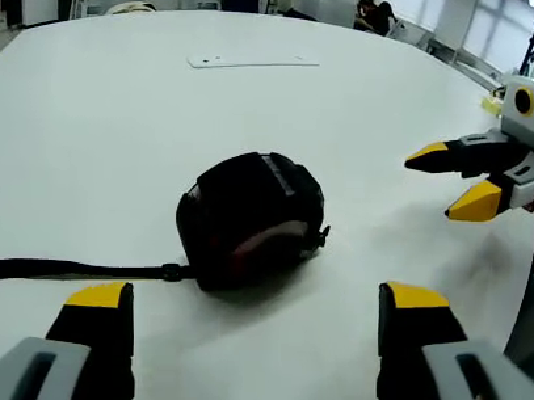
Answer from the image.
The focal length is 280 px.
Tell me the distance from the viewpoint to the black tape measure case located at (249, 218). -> I'd estimate 13.0cm.
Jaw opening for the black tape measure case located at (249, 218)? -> 8.3cm, roughly.
